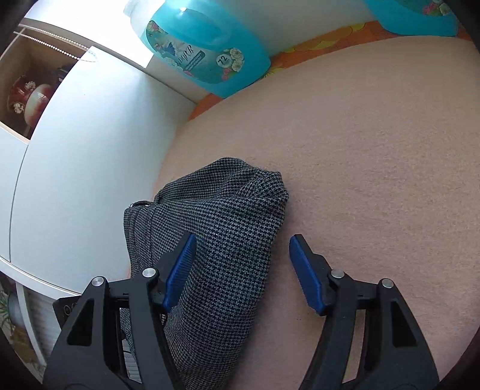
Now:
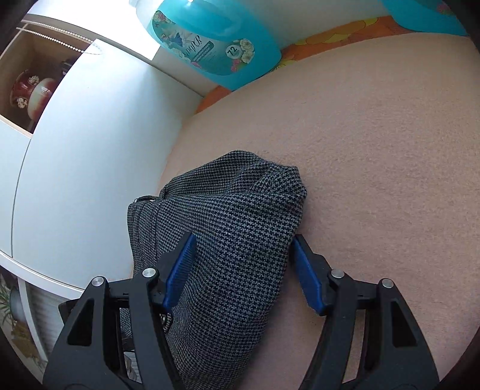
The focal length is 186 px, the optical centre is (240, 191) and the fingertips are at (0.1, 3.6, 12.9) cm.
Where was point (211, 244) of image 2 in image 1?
[201, 245]
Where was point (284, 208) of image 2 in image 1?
[267, 211]
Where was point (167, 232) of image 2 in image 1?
[161, 235]
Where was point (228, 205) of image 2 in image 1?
[216, 208]
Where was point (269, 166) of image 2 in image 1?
[255, 171]
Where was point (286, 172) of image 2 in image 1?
[269, 178]
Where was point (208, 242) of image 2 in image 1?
[198, 243]
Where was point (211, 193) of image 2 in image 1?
[202, 197]
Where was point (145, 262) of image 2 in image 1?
[141, 264]
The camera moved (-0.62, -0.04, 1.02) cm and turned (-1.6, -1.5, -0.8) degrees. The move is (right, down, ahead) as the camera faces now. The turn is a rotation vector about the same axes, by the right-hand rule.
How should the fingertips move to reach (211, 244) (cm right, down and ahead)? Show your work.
Same point in image 1: (201, 245)
Lens distortion: small
Corrected for the turn = (201, 245) rotated by (1.6, 1.5, 0.8) degrees = (206, 239)
Disparity in x = 206 - 211 = -5 px, too small to triangulate
Depth ≈ 11.2 cm
Right of the camera ≈ -1.9 cm
Down from the camera ≈ 3.4 cm
Offset = (right, down, depth) - fingertips = (-1.9, 3.4, 11.2) - (0.1, 3.6, 12.9) = (-2.0, -0.2, -1.7) cm
Between the fingers? yes
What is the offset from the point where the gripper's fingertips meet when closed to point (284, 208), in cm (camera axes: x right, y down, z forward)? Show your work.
Same point in image 1: (267, 211)
Lens distortion: too large to triangulate
Depth ≈ 10.9 cm
Right of the camera = (x - centre x) × depth / focal length = (284 - 240) × 10.9 / 186 = 2.6 cm
Down from the camera = (y - centre y) × depth / focal length = (208 - 191) × 10.9 / 186 = 1.0 cm
Offset = (right, down, depth) - fingertips = (2.6, 1.0, 10.9) - (0.1, 3.6, 12.9) = (2.5, -2.6, -2.0) cm
Between the fingers? no
